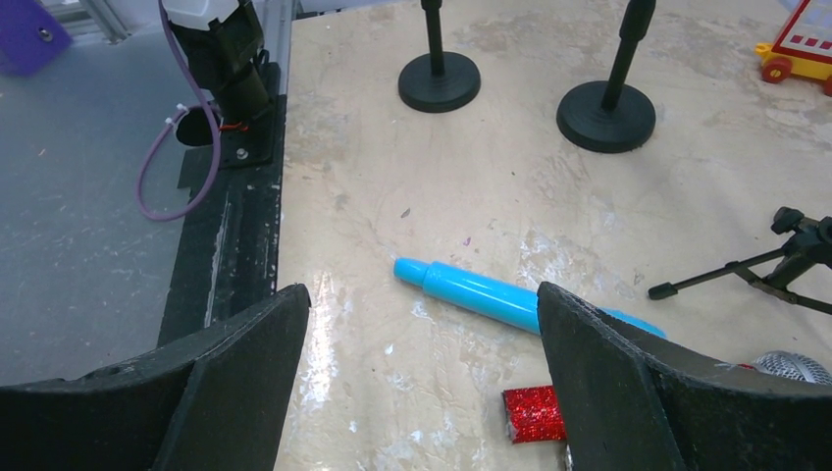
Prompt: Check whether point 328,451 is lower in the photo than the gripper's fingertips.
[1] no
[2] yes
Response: 2

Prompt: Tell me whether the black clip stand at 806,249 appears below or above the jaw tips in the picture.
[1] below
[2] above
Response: 2

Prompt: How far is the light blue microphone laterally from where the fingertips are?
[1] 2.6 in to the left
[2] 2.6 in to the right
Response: 2

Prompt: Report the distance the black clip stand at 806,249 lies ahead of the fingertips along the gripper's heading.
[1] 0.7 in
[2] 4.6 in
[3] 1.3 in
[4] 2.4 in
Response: 2

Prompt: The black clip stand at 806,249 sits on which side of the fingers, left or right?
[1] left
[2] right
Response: 2

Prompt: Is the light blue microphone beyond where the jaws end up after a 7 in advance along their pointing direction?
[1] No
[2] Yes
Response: 1

